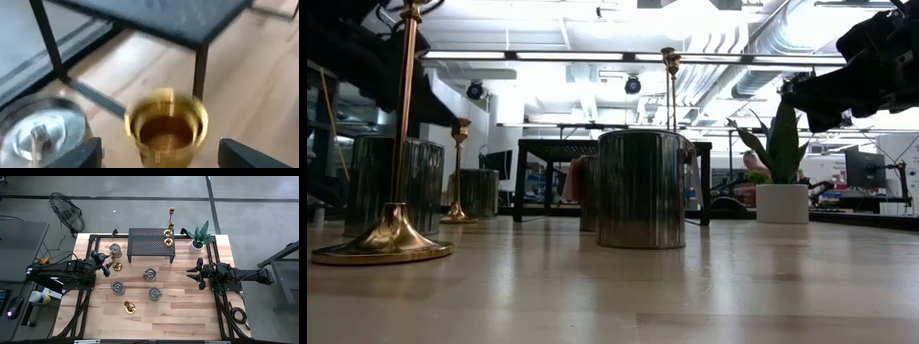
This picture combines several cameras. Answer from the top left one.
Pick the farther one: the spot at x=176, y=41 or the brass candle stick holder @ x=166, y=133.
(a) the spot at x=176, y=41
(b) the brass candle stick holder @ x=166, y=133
a
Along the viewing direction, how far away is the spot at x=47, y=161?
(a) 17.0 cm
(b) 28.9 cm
a
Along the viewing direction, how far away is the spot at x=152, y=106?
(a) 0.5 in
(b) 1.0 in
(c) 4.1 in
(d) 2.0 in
c
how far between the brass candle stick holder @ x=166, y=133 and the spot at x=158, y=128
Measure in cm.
0.4 cm
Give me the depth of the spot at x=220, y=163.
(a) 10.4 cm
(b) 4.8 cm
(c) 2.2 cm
a
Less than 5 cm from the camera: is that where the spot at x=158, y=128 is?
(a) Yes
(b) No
b
